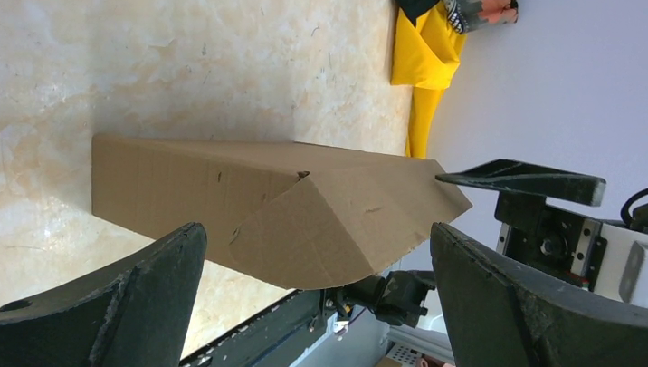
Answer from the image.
- distance camera the surface at [312, 130]
In meters, please.
= 0.537
- What is the distance between the surface at [133, 219] and the surface at [349, 86], measured point to point? In meters, please.
= 0.418
- The surface at [349, 86]: less than 0.79 metres from camera? Return a boolean.
= True
